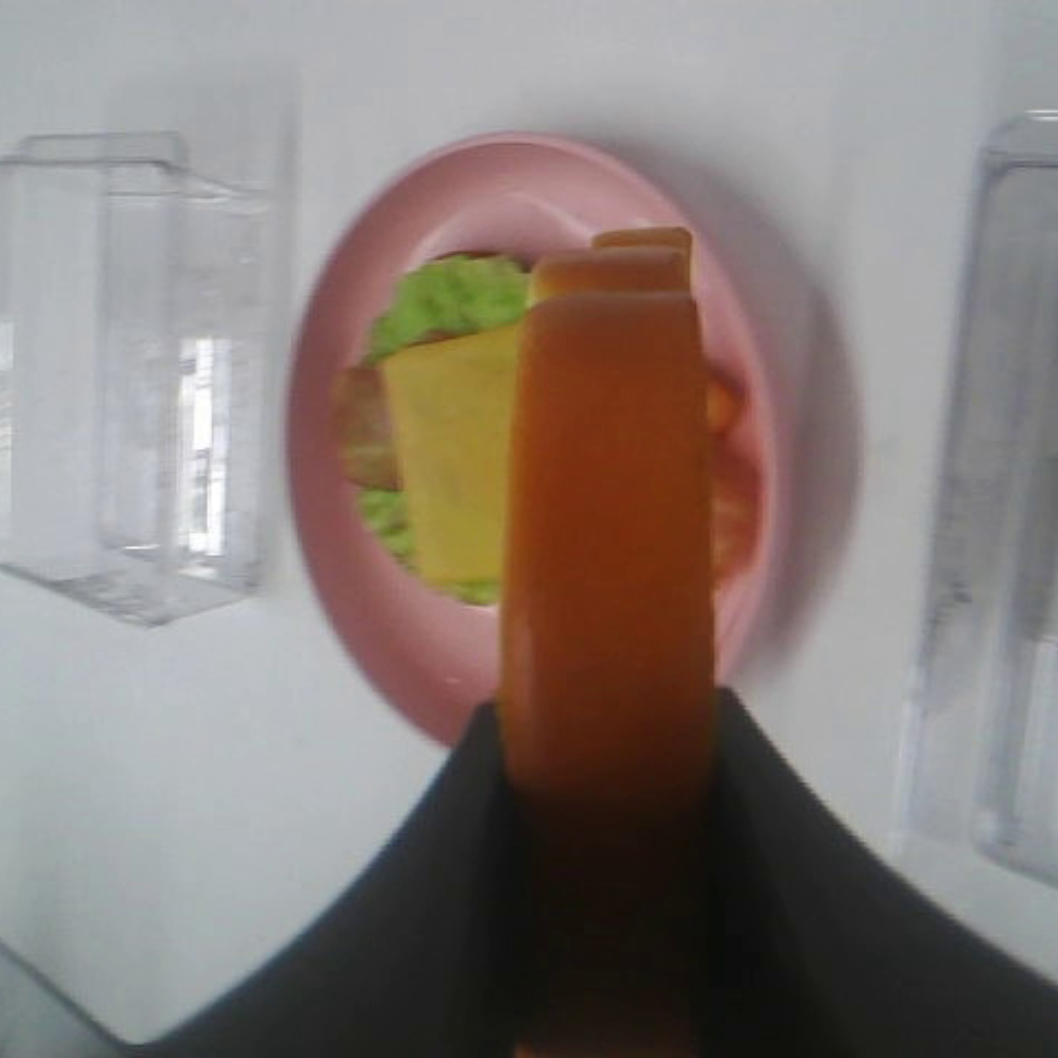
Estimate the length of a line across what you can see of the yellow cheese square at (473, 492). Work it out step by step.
True span ≈ 7.9 cm
Edges: (448, 339), (488, 579)
Span in the image = √((488 - 448)² + (579 - 339)²) = 243 px
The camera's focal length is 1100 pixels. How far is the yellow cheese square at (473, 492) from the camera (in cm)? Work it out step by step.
Depth = focal length · true span / span in the image = 1100 · 7.9 / 243 = 35.8 cm
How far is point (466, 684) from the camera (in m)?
0.397
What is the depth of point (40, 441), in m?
0.532
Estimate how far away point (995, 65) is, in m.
0.297
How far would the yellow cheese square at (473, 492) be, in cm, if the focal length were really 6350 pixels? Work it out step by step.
Depth = focal length · true span / span in the image = 6350 · 7.9 / 243 = 206.4 cm
